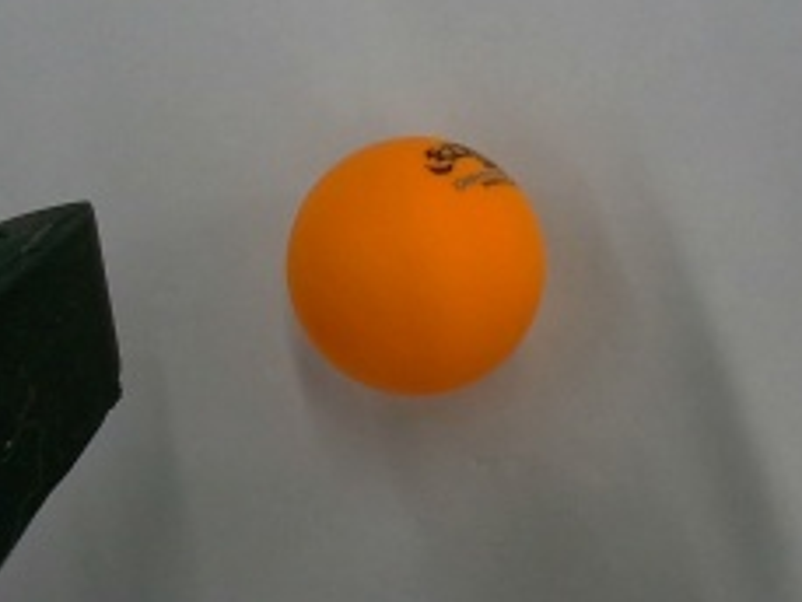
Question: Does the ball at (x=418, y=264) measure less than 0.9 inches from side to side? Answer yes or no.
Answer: No

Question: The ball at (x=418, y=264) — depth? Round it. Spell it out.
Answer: Four inches

